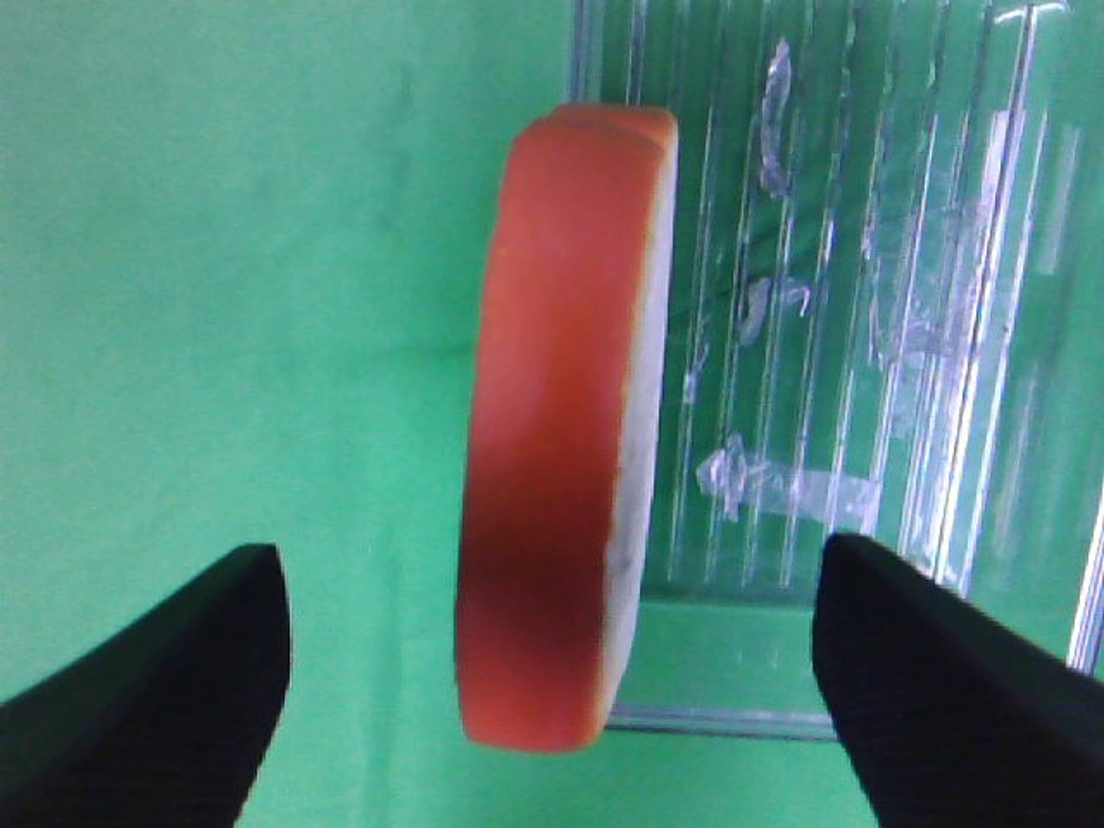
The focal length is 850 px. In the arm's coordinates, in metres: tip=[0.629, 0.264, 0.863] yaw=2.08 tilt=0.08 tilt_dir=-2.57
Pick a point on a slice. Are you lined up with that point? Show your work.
Slice: pixel (561, 433)
Where the gripper would land: (548, 599)
Offset right in the image: about 0.001 m
Offset up in the image: about 0.028 m
Image right, in the arm's axes = (cos(yaw), sin(yaw)) = (cos(2.08), sin(2.08)) = (-0.487, 0.873)
Image up, in the arm's axes = (-sin(yaw), cos(yaw)) = (-0.873, -0.487)
Move = offset right * image right + offset up * image up = 0.001 * (-0.487, 0.873) + 0.028 * (-0.873, -0.487) = (-0.025, -0.013) m
Target = tip + move = (0.629, 0.264) + (-0.025, -0.013) = (0.604, 0.251) m
Length of the move = sqrt((-0.025)^2 + (-0.013)^2) = 0.028 m
Lined up (within 0.02 m)? 0.028 >= 0.02, so no
